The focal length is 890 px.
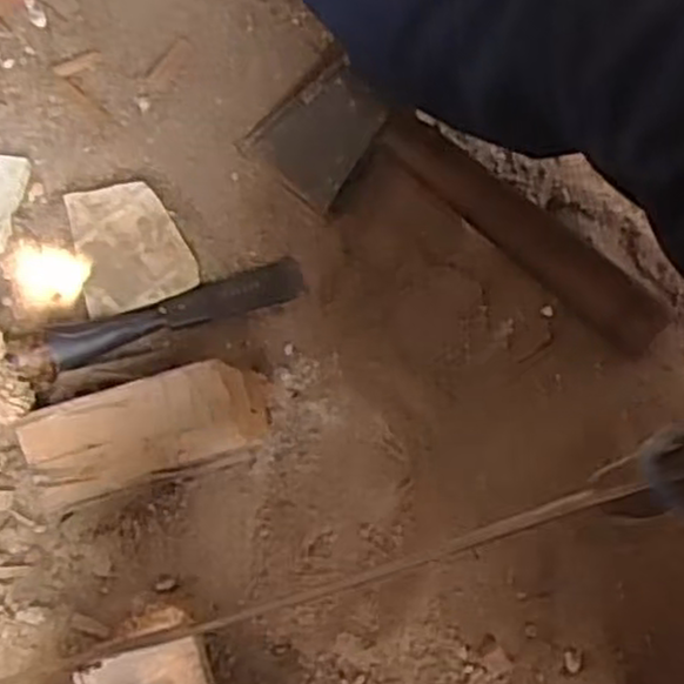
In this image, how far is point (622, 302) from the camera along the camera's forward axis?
52.7 centimetres

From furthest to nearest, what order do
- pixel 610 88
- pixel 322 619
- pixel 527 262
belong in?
pixel 527 262, pixel 322 619, pixel 610 88

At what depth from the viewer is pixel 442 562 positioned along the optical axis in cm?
49.8

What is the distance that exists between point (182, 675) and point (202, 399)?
0.530ft

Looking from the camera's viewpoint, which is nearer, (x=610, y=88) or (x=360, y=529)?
(x=610, y=88)

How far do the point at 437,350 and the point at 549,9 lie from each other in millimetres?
225

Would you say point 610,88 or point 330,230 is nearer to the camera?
point 610,88

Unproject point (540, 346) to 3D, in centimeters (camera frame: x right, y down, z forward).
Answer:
(11.9, 0.3, 53.5)

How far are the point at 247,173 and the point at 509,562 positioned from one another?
0.958ft

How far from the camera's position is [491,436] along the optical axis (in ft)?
1.699

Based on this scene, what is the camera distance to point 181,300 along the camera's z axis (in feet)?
1.814

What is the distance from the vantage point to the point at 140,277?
55.3 centimetres

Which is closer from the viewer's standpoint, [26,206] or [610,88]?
[610,88]

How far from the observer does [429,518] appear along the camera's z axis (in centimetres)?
50.8

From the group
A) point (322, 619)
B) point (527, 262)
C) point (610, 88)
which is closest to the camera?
point (610, 88)

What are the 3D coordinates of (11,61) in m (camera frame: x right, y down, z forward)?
(-0.218, -0.184, 0.600)

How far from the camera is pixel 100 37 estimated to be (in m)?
0.606

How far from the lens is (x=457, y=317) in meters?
0.553

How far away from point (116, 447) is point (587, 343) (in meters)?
0.279

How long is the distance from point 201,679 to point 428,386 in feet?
0.717

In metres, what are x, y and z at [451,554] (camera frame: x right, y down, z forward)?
(0.062, 0.120, 0.499)

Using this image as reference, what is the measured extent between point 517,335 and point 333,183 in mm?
151

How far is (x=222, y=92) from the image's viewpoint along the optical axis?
602mm
